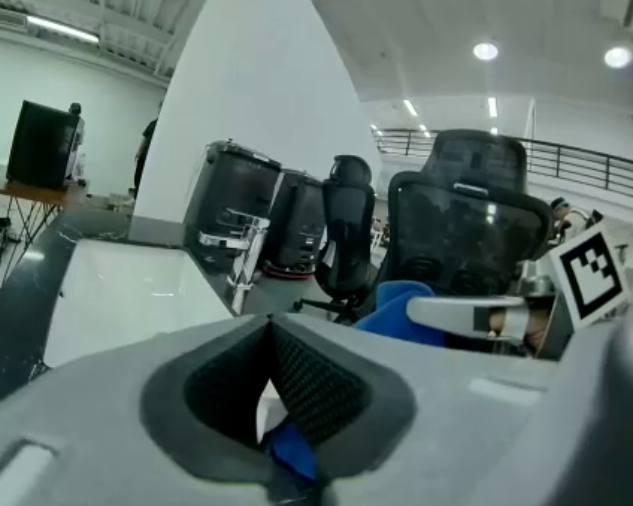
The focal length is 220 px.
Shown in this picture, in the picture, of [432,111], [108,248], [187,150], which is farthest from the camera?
[432,111]

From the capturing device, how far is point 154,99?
2.894 meters

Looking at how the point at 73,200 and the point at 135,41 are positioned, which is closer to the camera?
the point at 73,200

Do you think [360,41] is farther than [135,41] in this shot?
Yes

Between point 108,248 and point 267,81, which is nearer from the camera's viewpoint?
point 108,248

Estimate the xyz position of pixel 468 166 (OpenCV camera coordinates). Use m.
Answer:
(0.448, -0.228, 0.582)

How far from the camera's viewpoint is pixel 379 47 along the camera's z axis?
2996mm

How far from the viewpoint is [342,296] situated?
4.716ft

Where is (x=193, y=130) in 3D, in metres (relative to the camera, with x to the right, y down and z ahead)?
(-0.694, -0.694, 1.033)

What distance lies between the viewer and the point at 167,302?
52.6 cm

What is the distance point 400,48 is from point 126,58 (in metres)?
5.050

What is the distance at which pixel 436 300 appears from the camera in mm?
187

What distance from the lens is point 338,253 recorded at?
138.6cm

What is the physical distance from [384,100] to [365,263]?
15.519 feet

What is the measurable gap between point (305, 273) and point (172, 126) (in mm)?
1839

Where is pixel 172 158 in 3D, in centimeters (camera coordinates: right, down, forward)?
(-79.8, -51.1, 101.3)

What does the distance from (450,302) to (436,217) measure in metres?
0.619

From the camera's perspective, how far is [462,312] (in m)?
0.170

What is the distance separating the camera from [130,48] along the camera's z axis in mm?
1951

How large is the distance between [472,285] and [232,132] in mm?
1964

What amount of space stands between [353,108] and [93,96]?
4.606 meters

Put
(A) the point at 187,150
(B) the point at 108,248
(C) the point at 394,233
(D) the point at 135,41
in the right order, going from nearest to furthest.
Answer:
1. (B) the point at 108,248
2. (C) the point at 394,233
3. (A) the point at 187,150
4. (D) the point at 135,41

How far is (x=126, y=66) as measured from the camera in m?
2.205
